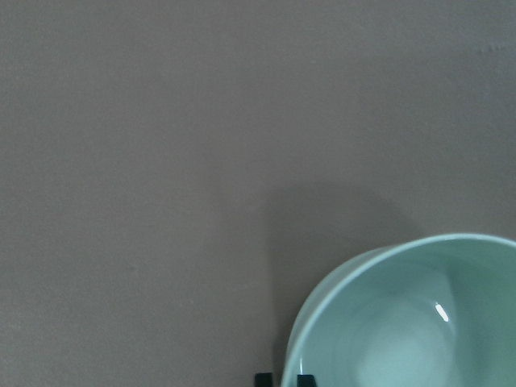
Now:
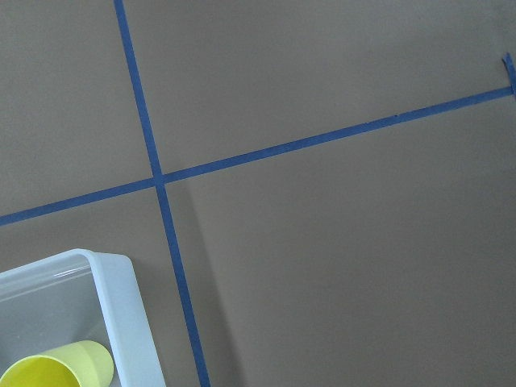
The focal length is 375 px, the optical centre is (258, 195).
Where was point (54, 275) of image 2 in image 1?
out of view
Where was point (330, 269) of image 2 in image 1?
out of view
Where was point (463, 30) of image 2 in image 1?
out of view
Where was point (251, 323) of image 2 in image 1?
out of view
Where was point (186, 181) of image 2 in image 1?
out of view
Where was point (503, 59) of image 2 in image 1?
out of view
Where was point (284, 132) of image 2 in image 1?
out of view
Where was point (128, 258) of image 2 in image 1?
out of view
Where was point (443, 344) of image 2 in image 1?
out of view
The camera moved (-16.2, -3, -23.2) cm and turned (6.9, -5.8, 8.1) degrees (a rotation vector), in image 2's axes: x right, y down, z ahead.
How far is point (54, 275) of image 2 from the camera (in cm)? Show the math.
Same point in image 1: out of view, so can't triangulate
Depth ≈ 39.2 cm
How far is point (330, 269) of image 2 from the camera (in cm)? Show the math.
Same point in image 1: out of view, so can't triangulate
Depth ≈ 38.9 cm
